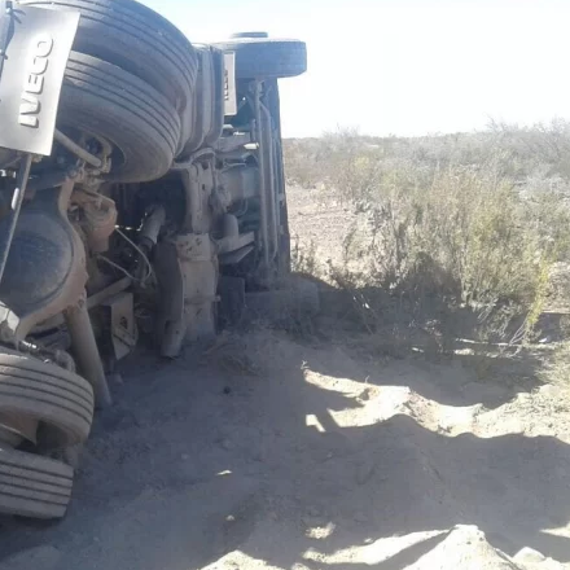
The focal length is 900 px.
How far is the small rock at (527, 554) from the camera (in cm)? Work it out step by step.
Edge pixels: (512, 559), (544, 554)
Physical size ≈ 12.5 cm
Size in pixels = √((544 − 512)² + (559 − 554)²) = 32 px
Depth = focal length × physical size / size in pixels = 900 × 12.5 / 32 = 351.6 cm
